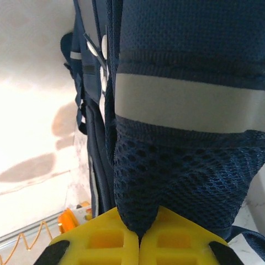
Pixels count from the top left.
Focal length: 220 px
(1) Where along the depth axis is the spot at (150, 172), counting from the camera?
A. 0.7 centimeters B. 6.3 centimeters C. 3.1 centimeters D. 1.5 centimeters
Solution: B. 6.3 centimeters
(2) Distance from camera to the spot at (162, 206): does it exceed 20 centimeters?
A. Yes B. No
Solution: B. No
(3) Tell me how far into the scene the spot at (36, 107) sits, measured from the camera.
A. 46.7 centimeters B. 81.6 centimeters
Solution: A. 46.7 centimeters
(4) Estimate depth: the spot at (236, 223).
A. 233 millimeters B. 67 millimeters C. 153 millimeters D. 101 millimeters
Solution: A. 233 millimeters
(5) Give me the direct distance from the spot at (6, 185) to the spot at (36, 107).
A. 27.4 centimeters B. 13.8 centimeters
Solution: A. 27.4 centimeters
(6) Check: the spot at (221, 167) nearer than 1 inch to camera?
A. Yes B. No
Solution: B. No
